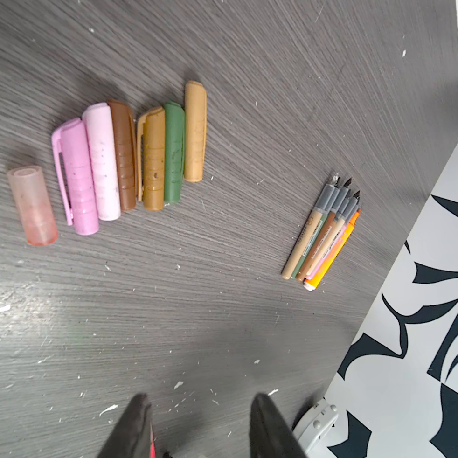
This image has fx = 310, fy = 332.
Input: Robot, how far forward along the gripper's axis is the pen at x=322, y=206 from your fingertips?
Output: 26.5 centimetres
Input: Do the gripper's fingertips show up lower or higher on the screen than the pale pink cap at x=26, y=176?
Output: Lower
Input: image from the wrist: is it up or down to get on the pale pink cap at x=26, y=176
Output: Up
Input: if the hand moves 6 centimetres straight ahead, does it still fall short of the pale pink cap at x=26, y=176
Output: Yes
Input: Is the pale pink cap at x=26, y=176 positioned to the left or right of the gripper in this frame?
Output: Left
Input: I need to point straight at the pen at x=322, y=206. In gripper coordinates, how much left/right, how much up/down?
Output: 14.4 centimetres right, 4.2 centimetres down
